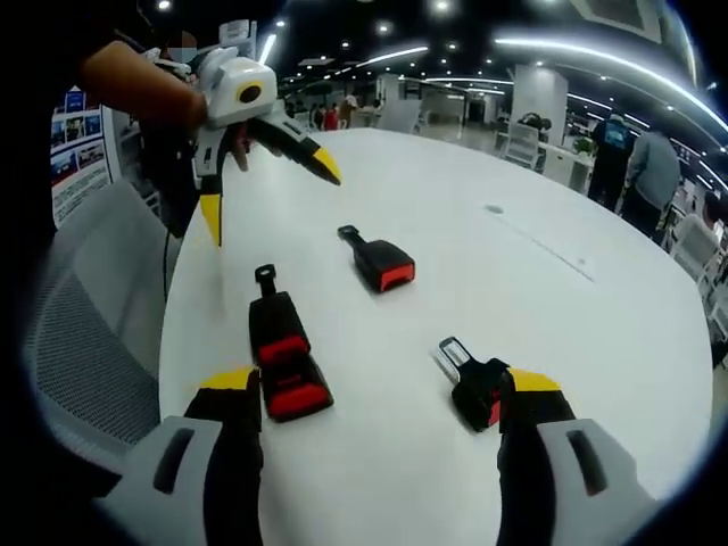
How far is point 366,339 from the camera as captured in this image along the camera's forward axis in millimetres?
224

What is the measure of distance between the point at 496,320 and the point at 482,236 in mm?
189

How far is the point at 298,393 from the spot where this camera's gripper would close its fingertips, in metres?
0.068

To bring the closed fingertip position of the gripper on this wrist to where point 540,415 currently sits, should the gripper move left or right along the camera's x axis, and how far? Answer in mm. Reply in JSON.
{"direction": "right", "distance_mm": 60}

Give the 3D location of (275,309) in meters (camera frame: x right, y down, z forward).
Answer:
(-0.091, 0.039, 0.217)

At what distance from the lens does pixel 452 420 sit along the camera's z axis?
0.512 ft

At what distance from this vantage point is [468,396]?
0.154m

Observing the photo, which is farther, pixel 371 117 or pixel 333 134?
pixel 371 117

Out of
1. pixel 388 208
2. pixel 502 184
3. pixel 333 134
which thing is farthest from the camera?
pixel 333 134

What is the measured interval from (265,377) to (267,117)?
0.852 ft

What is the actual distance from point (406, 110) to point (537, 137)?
4.689ft

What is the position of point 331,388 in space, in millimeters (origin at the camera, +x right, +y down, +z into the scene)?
(-33, 100, 183)

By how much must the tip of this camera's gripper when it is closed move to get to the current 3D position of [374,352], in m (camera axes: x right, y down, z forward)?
(0.000, 0.014, 0.087)

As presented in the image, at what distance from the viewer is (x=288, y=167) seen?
0.776 meters

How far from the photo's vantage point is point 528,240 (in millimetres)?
374

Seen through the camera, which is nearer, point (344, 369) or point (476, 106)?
point (344, 369)

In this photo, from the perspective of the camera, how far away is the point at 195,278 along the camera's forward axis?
0.972 feet

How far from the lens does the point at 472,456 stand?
12.8 cm

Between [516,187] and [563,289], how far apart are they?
0.475m

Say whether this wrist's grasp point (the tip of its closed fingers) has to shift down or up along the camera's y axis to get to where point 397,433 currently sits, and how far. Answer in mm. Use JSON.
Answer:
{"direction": "down", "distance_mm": 63}

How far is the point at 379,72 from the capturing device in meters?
4.218

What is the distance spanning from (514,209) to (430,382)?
461mm

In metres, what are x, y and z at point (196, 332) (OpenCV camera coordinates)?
(-0.202, 0.074, 0.218)

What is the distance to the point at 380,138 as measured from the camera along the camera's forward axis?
114.4 cm

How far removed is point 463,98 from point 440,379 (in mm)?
5585

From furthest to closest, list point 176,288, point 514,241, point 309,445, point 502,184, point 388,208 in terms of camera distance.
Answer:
point 502,184, point 388,208, point 514,241, point 176,288, point 309,445

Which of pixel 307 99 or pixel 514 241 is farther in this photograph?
pixel 307 99
